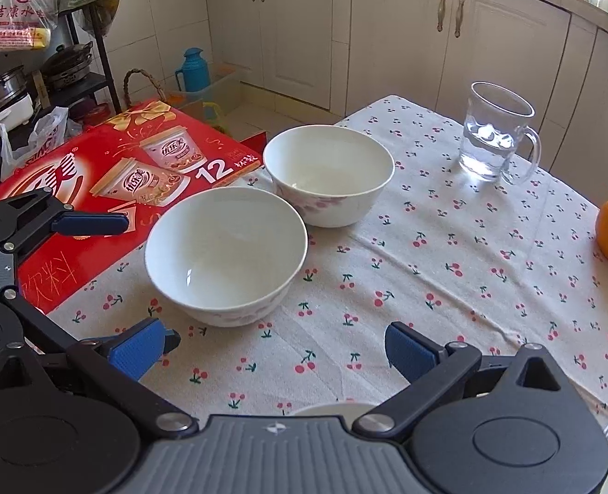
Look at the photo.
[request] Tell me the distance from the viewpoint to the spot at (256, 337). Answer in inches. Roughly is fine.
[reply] Estimated at 9 inches.
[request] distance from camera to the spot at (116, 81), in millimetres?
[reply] About 1284 millimetres from the camera.
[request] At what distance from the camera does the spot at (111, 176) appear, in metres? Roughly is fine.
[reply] The spot at (111, 176) sits about 0.40 metres away.
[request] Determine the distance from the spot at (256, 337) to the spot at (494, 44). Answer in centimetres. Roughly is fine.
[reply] Straight line: 107 centimetres.
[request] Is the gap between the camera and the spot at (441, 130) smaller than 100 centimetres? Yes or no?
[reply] Yes.
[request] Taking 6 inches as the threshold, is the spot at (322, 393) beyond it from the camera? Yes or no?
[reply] Yes.
